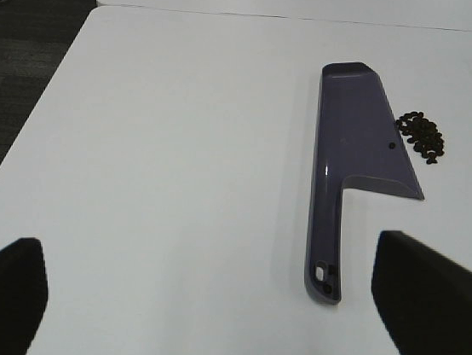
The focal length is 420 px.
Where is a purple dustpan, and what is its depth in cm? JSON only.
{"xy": [354, 130], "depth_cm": 52.1}
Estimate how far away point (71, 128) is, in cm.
51.5
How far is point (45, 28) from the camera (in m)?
1.930
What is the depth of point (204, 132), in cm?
51.7
